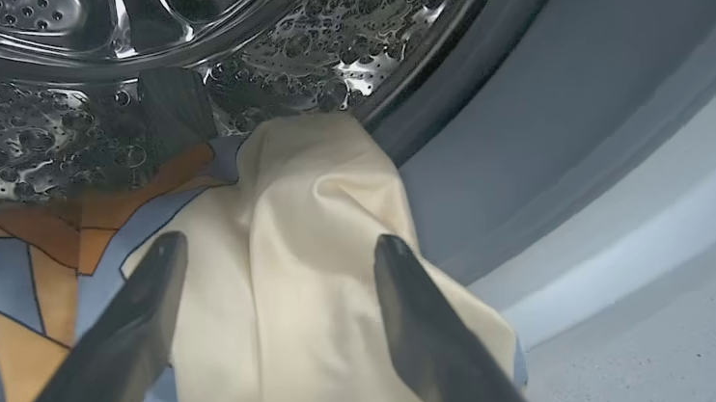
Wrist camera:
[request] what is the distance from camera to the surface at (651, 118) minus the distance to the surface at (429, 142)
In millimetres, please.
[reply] -65 millimetres
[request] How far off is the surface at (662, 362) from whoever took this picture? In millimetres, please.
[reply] 657 millimetres
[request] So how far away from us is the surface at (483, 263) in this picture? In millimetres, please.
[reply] 182 millimetres
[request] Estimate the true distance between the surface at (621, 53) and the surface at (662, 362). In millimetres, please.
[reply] 667 millimetres
